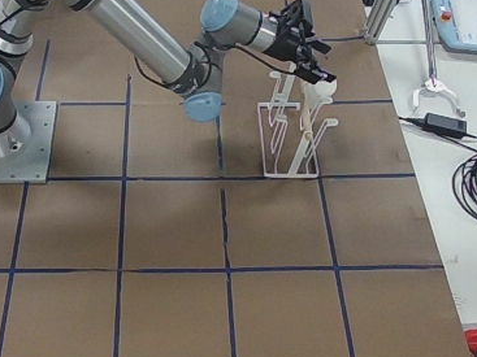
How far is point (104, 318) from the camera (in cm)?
100.8
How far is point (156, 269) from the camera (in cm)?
106.2
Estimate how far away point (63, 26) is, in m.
1.452
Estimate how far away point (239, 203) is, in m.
1.148
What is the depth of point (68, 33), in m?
1.443
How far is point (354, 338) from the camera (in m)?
0.982
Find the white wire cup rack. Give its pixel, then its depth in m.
(287, 149), 1.212 m
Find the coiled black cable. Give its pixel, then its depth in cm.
(472, 187), 124.1 cm
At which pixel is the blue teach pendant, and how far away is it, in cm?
(462, 20), 151.9 cm
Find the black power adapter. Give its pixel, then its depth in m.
(443, 123), 1.325 m
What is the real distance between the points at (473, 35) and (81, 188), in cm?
128.6
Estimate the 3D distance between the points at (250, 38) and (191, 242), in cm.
45.9
